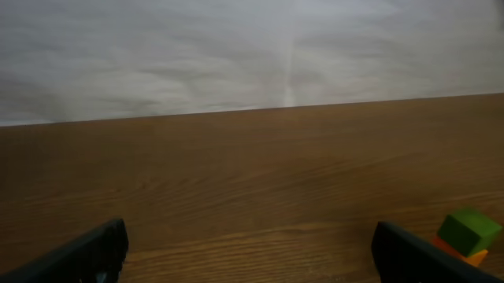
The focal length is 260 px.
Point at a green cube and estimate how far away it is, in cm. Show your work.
Location: (469, 231)
Endpoints: (455, 248), (481, 214)
Size in pixels = √((481 - 455)² + (248 - 214)²) = 43 px
Real size ≈ 3.7 cm
Distance = focal length × real size / size in pixels = 260 × 3.7 / 43 = 22.4 cm
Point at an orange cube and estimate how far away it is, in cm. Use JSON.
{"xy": [478, 256], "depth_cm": 21.9}
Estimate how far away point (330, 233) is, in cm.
31.7
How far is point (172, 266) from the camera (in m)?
0.28
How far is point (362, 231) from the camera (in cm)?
32.1
